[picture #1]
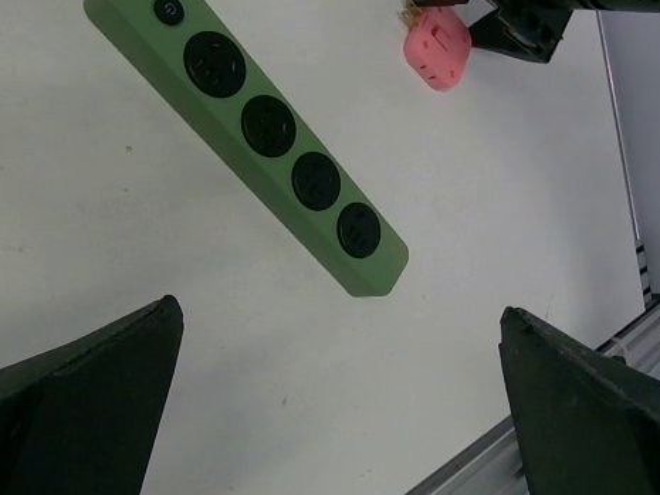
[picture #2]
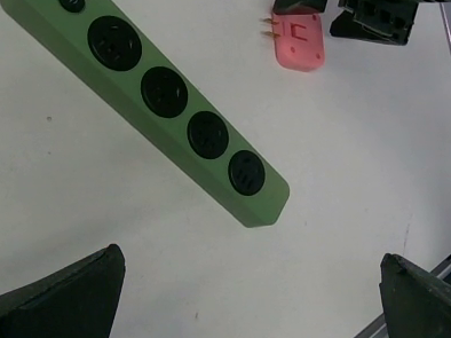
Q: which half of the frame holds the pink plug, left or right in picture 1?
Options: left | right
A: right
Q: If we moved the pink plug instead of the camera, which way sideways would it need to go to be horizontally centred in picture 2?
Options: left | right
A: left
